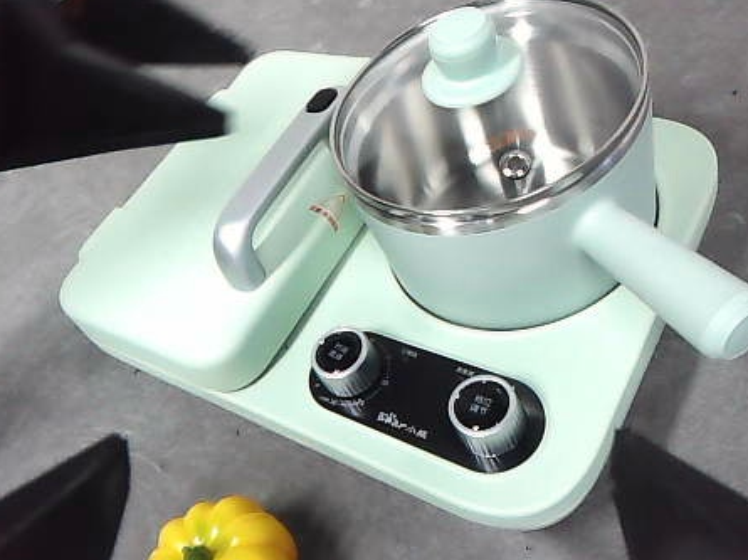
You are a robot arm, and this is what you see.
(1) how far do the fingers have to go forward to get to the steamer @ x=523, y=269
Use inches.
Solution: 8.9 inches
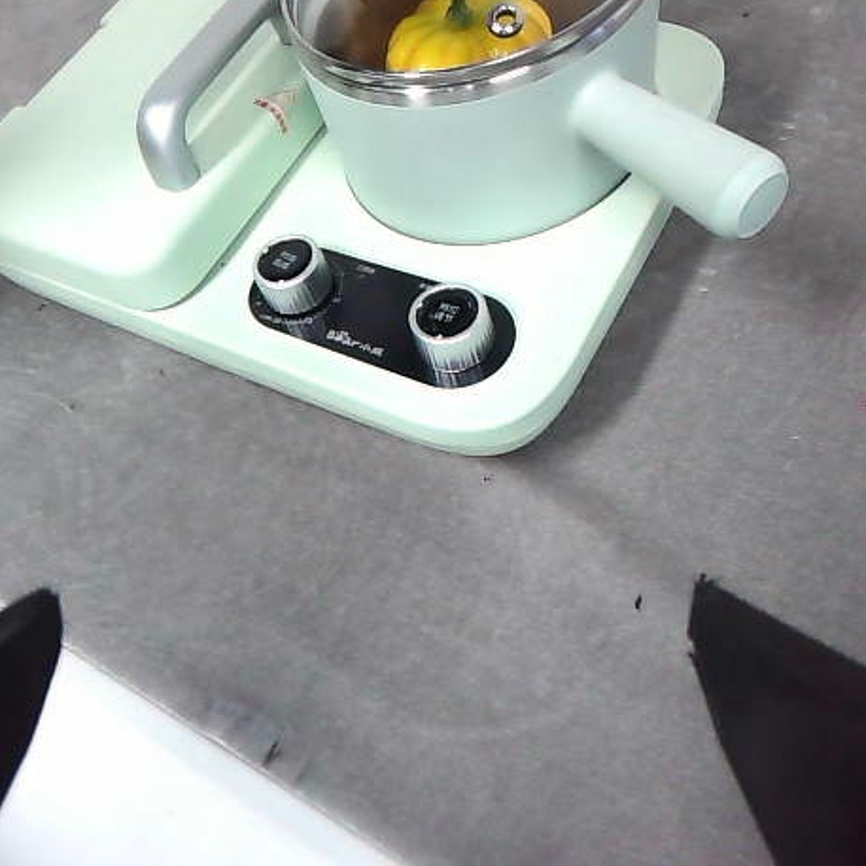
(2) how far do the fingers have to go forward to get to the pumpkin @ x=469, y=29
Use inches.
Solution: 12.7 inches
